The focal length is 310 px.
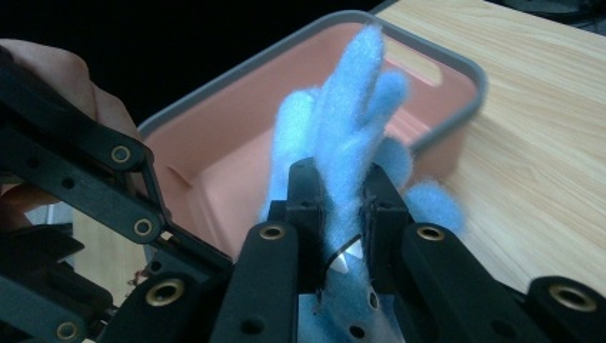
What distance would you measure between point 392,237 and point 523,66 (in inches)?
13.95

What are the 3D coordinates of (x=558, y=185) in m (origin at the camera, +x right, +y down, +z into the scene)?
(0.204, 0.011, 0.246)

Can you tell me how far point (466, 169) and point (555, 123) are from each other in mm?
93

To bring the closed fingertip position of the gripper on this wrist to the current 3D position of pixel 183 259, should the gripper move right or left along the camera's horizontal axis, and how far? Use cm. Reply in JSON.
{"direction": "left", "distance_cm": 4.1}

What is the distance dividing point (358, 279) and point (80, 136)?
0.09 metres

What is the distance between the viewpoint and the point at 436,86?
269mm

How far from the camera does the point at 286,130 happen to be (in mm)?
103

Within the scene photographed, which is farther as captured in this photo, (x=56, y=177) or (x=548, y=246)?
(x=548, y=246)

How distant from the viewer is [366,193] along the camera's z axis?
8.4 cm

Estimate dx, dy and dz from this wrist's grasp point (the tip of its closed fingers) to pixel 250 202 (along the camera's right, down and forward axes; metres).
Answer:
(-0.061, 0.025, 0.203)

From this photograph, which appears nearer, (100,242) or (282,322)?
(282,322)

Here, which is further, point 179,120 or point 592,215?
point 179,120

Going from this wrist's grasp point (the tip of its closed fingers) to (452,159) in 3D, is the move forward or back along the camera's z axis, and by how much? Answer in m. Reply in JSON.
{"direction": "forward", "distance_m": 0.147}

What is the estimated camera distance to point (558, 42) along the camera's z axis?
1.098ft

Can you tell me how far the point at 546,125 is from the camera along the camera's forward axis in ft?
0.92

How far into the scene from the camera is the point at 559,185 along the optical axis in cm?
24.6

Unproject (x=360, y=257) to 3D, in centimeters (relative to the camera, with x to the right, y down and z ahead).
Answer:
(1.5, 2.3, 8.1)

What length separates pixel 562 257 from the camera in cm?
21.7

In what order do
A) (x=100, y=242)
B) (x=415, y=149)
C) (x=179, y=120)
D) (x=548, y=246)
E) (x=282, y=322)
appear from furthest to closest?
(x=100, y=242)
(x=179, y=120)
(x=548, y=246)
(x=415, y=149)
(x=282, y=322)

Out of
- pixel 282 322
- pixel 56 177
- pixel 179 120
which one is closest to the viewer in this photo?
pixel 282 322

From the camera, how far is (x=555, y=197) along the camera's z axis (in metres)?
0.24

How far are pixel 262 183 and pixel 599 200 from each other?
11.07 inches

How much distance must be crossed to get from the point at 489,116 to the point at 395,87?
0.856ft

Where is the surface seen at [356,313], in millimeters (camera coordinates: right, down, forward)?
(14, 36, 77)

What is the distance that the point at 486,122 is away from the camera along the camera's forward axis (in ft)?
0.98

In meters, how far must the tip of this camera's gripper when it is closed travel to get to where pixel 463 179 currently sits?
0.21

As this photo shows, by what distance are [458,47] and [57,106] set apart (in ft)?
1.32
